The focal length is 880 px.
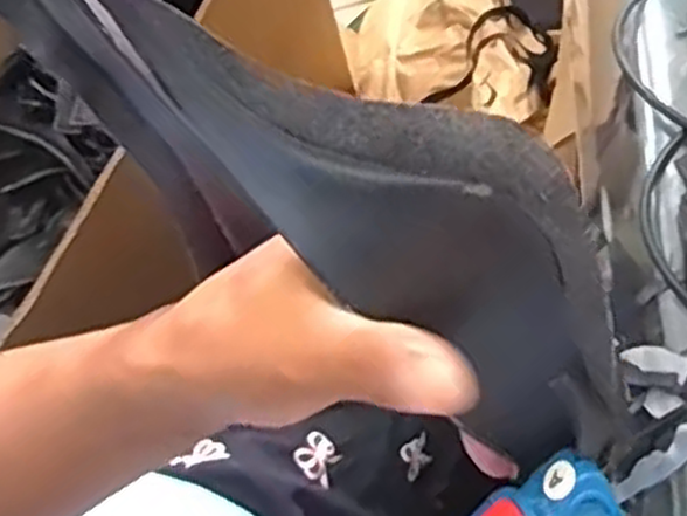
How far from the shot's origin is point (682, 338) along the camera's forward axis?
419 millimetres

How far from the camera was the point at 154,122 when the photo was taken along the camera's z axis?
0.29 metres

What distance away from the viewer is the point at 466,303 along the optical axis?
246 millimetres

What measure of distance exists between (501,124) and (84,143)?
87.2 cm

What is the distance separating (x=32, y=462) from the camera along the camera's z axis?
328 mm

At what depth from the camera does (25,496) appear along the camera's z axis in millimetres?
338

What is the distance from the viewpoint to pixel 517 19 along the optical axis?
106.4 cm

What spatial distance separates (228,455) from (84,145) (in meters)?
0.53

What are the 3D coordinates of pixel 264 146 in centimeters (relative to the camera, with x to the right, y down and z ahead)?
(-2.1, -3.1, 24.7)

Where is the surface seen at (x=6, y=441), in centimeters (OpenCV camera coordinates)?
(-11.4, 6.1, 32.8)

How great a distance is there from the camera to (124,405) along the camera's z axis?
0.30 meters

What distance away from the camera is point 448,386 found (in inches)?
8.05

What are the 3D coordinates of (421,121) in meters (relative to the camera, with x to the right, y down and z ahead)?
(0.019, -0.033, 0.209)

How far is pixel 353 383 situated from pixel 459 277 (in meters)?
0.04

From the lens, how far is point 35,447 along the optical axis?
0.33 meters
